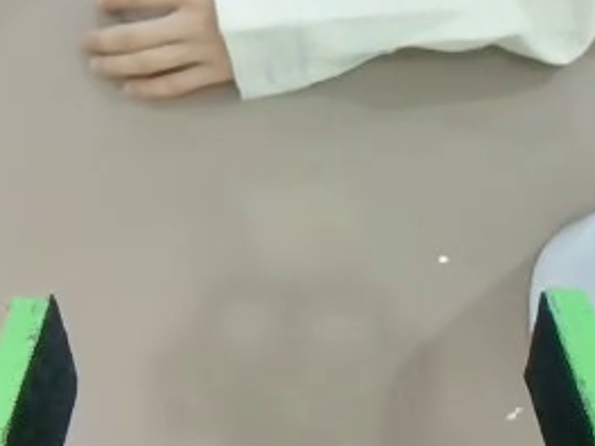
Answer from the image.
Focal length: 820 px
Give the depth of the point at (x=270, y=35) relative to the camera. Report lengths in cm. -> 48.9 centimetres.
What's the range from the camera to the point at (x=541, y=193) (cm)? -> Roughly 53.1 centimetres from the viewpoint.
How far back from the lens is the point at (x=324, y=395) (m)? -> 0.511 metres.
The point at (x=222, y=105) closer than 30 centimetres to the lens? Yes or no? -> no
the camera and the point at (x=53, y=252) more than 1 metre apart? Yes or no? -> no
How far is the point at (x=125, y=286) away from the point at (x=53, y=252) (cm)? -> ~5.3 centimetres
